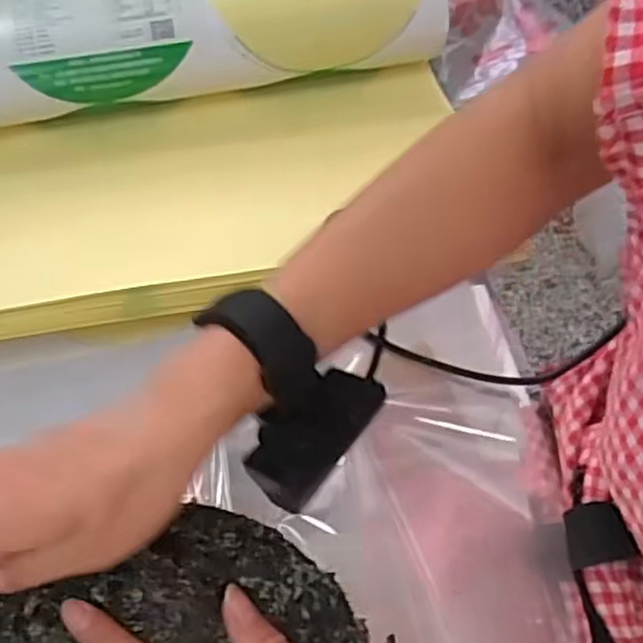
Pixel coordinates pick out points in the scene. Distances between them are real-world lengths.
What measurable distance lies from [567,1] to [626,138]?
5.486 feet

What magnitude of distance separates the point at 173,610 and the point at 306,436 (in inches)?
3.76

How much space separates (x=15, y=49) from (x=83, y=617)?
15.96 inches

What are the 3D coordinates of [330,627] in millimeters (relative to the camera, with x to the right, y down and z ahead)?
(2, 133, 303)

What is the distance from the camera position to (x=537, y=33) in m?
1.408

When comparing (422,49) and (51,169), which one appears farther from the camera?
(422,49)

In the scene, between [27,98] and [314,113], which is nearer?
[27,98]

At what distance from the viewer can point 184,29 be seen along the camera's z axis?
0.511 metres

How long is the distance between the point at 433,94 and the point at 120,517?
0.429 m

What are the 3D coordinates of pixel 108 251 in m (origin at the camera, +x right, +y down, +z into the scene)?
(-0.148, -0.047, 0.472)

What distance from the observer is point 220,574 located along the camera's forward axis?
1.017 ft

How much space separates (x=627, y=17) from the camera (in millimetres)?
254

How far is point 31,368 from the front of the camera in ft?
1.445

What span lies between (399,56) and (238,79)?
122 millimetres

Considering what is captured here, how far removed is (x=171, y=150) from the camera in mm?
509

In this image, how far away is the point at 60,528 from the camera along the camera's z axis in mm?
249

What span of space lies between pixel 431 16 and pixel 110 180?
0.262 metres

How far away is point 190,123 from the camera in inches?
20.98

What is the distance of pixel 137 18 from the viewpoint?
20.05 inches

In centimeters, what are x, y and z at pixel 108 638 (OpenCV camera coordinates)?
(-8.8, 13.1, 27.2)
